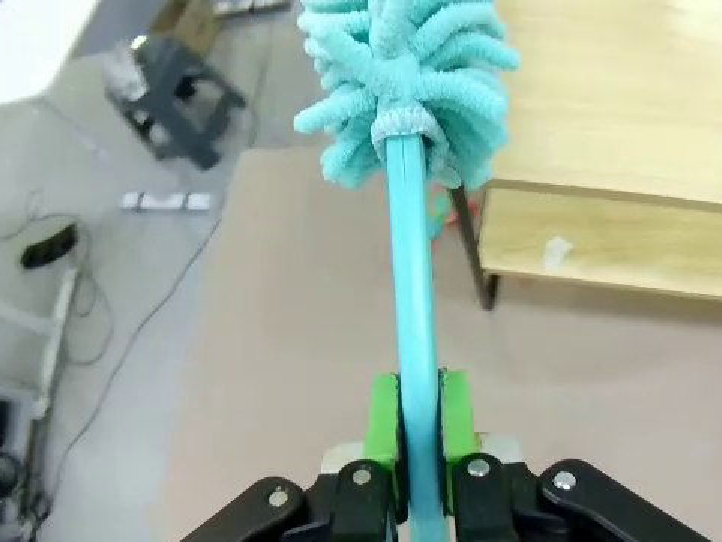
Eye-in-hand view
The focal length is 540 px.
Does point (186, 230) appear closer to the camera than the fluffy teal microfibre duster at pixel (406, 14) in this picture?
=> No
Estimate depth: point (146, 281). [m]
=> That's 1.9 metres.
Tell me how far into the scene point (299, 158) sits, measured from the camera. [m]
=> Approximately 0.8 metres.
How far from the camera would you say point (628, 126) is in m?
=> It's roughly 0.3 metres from the lens.
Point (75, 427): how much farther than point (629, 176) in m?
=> Approximately 1.5 metres.
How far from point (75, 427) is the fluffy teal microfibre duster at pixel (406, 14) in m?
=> Straight line: 2.1 metres.
